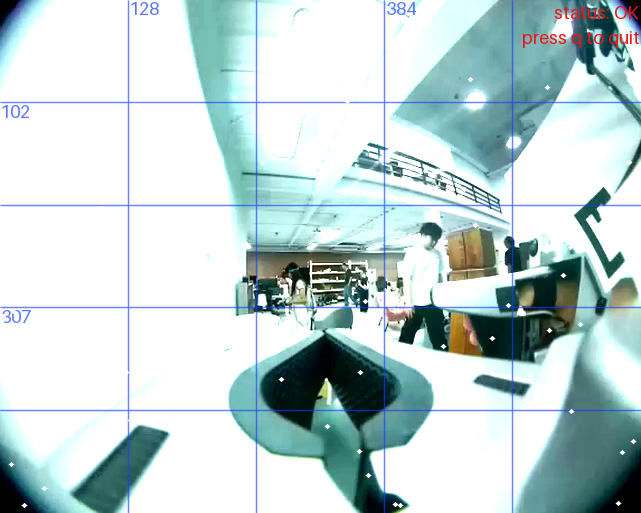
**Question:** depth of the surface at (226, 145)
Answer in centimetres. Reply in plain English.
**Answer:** The surface at (226, 145) sits about 127 cm away.

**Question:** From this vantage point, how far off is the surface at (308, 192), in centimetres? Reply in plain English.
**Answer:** I'd say 245 cm.

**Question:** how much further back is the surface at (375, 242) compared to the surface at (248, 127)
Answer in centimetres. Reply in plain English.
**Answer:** Roughly 417 cm farther from the camera.

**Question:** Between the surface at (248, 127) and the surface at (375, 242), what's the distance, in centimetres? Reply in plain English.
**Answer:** Close to 495 cm.

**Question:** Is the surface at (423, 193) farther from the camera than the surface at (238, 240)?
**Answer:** Yes.

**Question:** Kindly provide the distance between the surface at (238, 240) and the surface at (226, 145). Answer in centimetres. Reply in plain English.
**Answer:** roughly 132 cm

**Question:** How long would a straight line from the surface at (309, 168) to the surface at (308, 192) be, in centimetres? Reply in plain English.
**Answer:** That's roughly 38 cm.

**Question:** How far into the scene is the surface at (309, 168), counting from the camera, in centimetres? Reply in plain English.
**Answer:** Roughly 215 cm.

